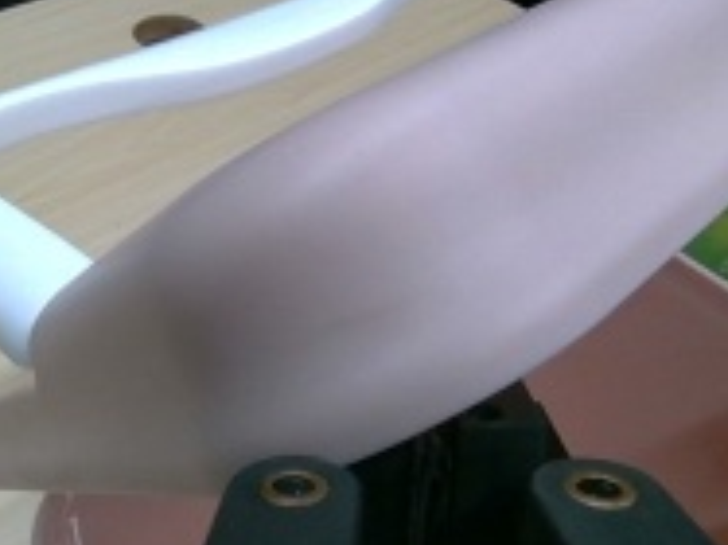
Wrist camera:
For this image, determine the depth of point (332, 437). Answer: about 8.2 cm
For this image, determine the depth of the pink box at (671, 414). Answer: about 31.4 cm
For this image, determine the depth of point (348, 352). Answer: about 7.9 cm
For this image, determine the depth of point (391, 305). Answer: about 7.8 cm
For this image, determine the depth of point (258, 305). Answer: about 7.9 cm
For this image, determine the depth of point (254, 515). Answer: about 6.9 cm
